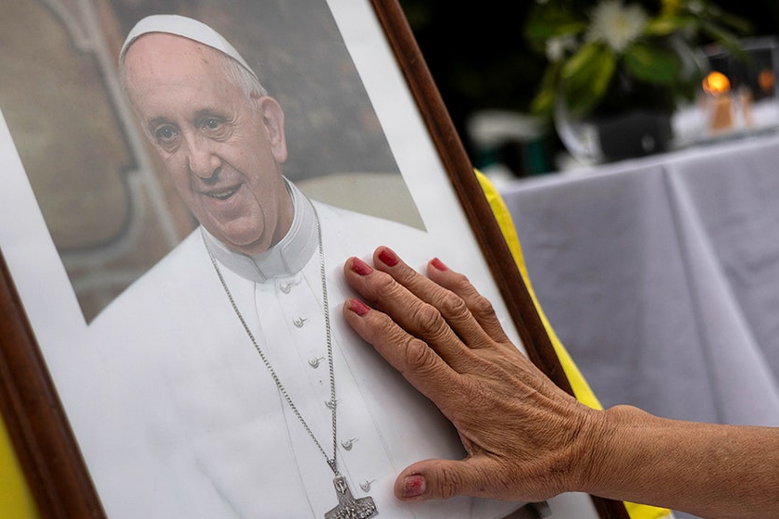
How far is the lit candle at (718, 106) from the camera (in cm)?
169.7
